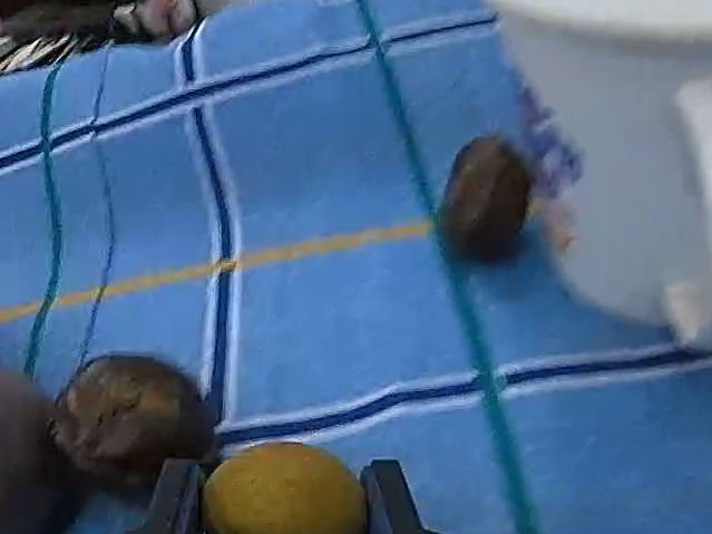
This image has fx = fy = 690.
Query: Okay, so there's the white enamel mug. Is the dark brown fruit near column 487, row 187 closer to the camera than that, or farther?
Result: farther
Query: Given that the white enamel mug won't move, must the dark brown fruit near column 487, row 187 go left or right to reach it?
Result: right
